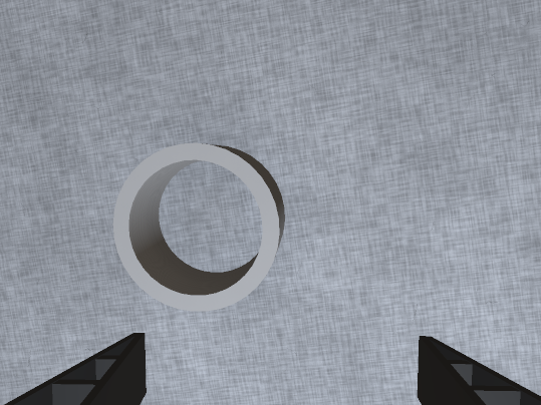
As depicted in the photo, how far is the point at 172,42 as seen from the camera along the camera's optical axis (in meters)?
0.275

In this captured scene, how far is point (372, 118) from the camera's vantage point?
0.269 meters

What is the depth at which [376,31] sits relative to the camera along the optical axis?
0.263 m

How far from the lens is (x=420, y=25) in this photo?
0.260 meters

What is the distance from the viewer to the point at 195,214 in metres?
0.286

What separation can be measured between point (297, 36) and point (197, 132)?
0.089 m

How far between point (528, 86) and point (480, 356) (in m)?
0.169

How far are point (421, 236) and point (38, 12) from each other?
292mm

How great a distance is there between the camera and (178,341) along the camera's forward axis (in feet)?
0.976

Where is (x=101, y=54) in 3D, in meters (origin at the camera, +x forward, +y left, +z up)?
(0.281, 0.112, 0.098)

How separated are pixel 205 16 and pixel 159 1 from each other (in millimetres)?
32

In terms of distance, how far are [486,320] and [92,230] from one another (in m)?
0.265

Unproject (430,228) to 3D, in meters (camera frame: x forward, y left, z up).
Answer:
(0.273, -0.100, -0.016)

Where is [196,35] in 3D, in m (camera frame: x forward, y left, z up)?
(0.273, 0.048, 0.108)

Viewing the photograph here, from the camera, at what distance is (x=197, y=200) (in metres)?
0.285

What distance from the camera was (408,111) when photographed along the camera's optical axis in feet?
0.874

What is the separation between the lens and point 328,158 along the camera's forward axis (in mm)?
274

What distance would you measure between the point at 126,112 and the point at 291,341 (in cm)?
18.8
